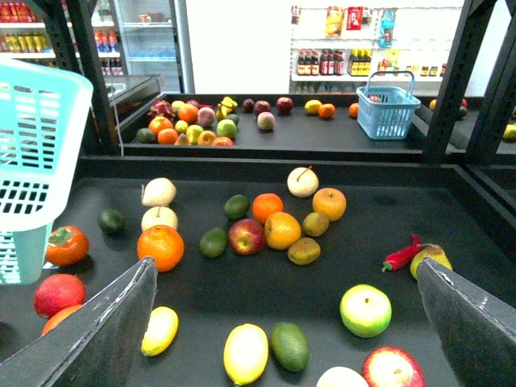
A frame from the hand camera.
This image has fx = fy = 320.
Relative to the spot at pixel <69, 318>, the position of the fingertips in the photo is higher.
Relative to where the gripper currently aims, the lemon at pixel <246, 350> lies 2.6 cm to the left and 36.6 cm down.
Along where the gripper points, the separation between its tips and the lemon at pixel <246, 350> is 22.3 cm.
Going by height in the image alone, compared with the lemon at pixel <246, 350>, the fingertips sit higher.
